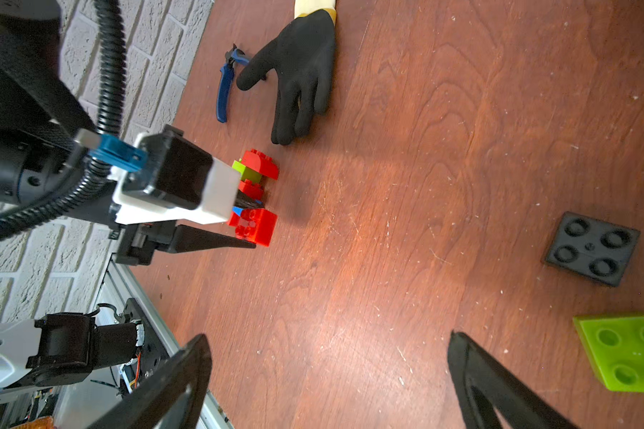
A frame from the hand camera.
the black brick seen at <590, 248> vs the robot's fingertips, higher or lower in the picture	higher
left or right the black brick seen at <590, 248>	right
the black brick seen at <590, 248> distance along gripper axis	54 millimeters
